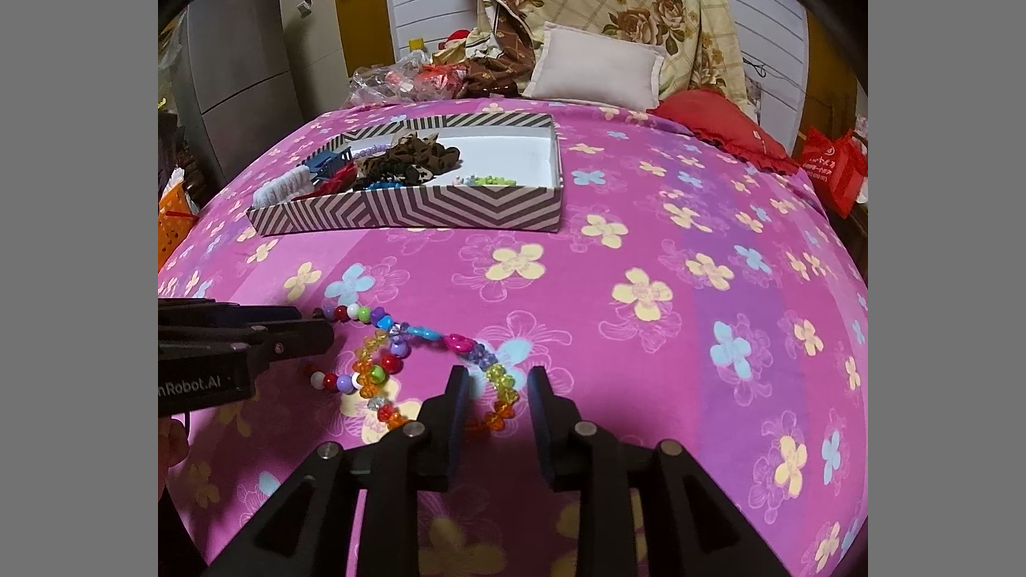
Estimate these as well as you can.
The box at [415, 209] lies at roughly 19.8 cm from the camera.
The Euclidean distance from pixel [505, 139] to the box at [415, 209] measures 21.1 cm.
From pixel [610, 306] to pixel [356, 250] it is 18.8 cm.
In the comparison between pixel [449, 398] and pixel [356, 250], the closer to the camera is pixel [449, 398].
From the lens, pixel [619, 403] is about 12.1 cm away.
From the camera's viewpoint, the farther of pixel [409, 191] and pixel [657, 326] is pixel [409, 191].
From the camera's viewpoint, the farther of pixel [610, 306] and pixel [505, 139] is pixel [505, 139].
